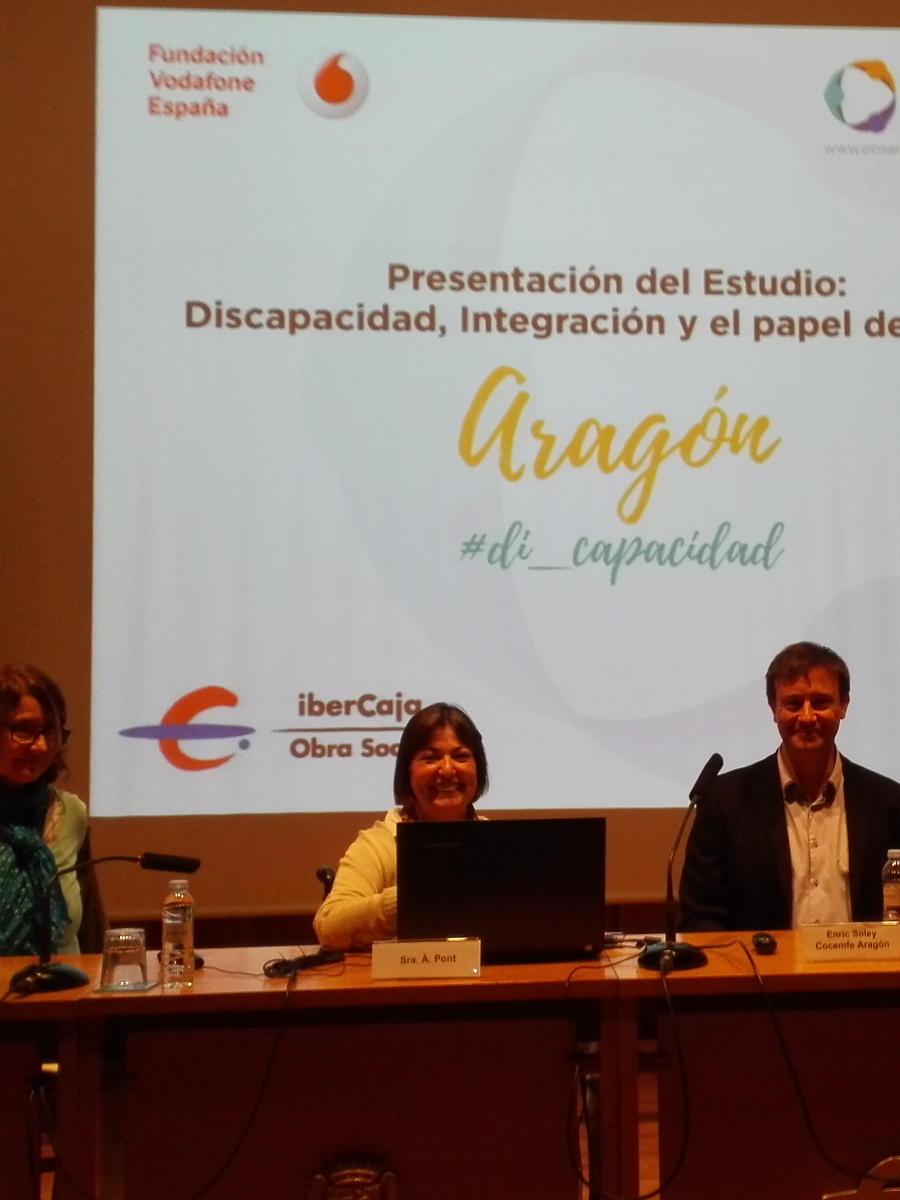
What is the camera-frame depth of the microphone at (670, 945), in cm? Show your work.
Edge pixels: (721, 756), (657, 970)
True size parallel to the image plane ≈ 42.2 cm
Size in pixels = √((721 − 657)² + (970 − 756)²) = 223 px
Focal length ≈ 1590 px
Depth = focal length × true size ÷ size in pixels = 1590 × 42.2 ÷ 223 = 300.9 cm
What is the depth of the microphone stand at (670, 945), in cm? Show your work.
Edge pixels: (714, 752), (693, 967)
True size parallel to the image plane ≈ 40.7 cm
Size in pixels = √((714 − 693)² + (967 − 752)²) = 216 px
Depth = focal length × true size ÷ size in pixels = 1590 × 40.7 ÷ 216 = 299.6 cm
